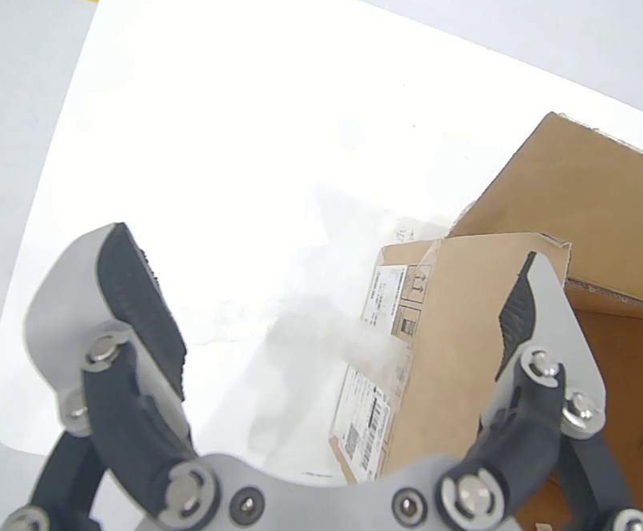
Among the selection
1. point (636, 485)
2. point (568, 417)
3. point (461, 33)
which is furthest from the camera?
point (461, 33)

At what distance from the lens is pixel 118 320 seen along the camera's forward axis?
9.2 cm

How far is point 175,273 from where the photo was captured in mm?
421

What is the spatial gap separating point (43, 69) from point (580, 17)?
172.8 centimetres

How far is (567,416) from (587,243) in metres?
0.273

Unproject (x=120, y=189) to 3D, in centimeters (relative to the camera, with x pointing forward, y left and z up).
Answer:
(40.8, 21.8, 8.2)

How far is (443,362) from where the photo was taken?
9.83 inches

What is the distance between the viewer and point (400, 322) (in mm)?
345

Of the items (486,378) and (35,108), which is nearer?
(486,378)

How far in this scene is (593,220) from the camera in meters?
0.276

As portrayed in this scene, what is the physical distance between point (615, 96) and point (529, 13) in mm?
439

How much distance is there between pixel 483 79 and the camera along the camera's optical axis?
0.489 metres

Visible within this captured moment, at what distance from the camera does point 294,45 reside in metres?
0.441

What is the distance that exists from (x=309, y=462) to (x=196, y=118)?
1.361ft

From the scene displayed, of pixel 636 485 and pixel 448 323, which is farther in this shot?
pixel 636 485

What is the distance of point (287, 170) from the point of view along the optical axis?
44.3 centimetres

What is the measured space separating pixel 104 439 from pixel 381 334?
329 mm

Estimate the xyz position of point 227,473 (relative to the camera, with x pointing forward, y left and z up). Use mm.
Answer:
(67, 16, -36)

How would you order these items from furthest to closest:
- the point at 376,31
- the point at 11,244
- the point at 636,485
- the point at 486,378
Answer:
1. the point at 11,244
2. the point at 376,31
3. the point at 636,485
4. the point at 486,378

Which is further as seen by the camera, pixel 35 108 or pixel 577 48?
pixel 577 48

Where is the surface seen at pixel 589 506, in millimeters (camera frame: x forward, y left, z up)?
(72, -52, -47)

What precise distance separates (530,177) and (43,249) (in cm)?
45.9

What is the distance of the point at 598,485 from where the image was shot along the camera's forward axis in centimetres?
7.3
